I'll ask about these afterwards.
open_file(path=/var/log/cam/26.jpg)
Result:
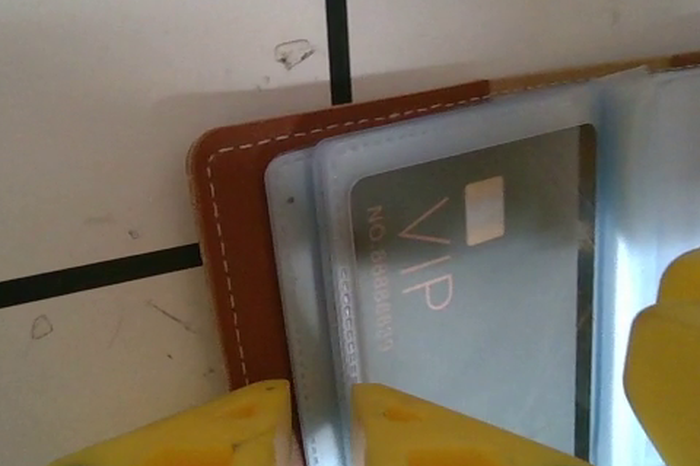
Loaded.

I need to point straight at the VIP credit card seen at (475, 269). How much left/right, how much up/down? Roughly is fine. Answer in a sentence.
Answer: For a straight-on approach to the VIP credit card seen at (475, 269), shift the end effector 0.03 metres right and 0.02 metres up.
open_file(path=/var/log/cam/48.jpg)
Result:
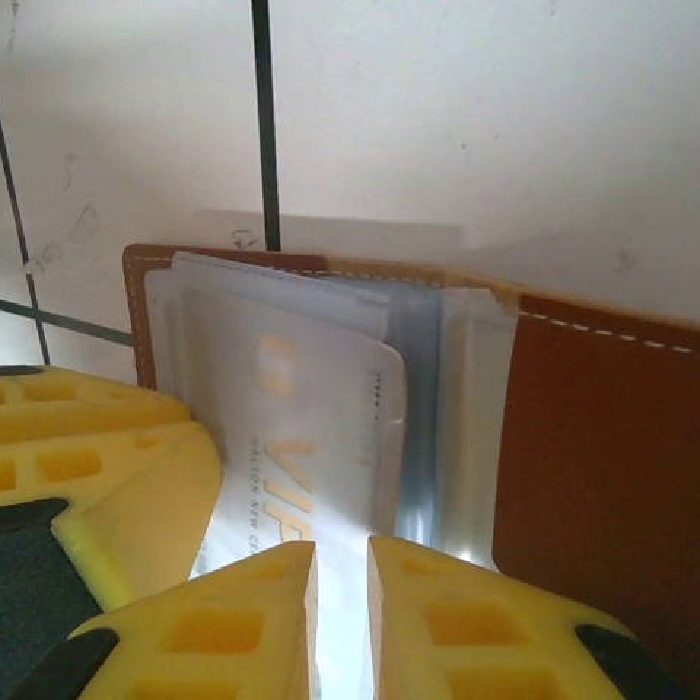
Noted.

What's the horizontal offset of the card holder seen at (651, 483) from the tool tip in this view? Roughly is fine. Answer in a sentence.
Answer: The lateral offset of the card holder seen at (651, 483) from the gripper fingertips is 0.04 metres right.
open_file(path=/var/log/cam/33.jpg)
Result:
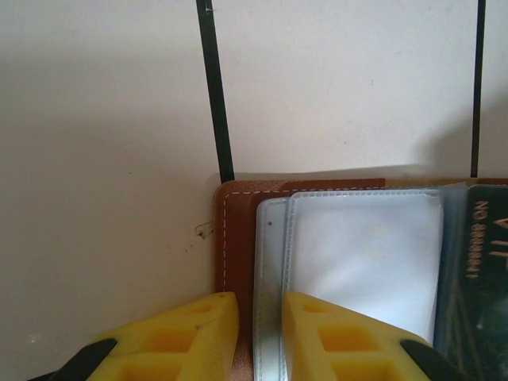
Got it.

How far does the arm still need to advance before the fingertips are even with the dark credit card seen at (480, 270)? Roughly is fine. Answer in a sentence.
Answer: To be level with the dark credit card seen at (480, 270), the gripper must still advance 0.01 metres.
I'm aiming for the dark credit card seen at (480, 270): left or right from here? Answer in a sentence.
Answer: With respect to the fingers, the dark credit card seen at (480, 270) is located on the right.
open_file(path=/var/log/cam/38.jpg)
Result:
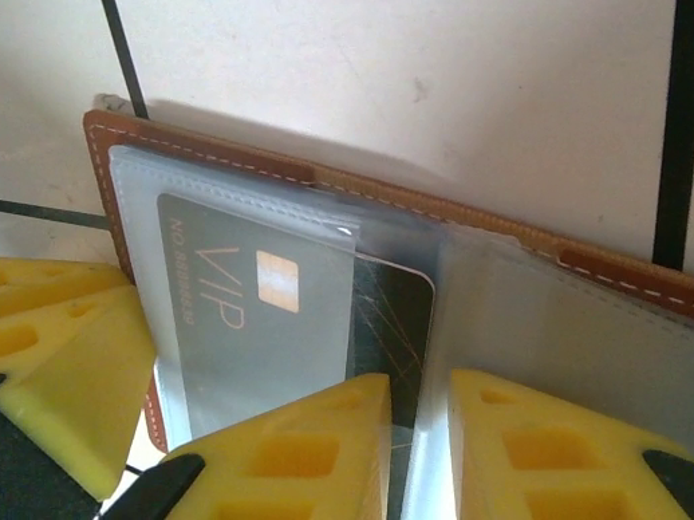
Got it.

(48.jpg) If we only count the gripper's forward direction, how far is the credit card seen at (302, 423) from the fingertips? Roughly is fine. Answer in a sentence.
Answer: For the fingertips to be even with the credit card seen at (302, 423), the arm must advance 0.02 metres.
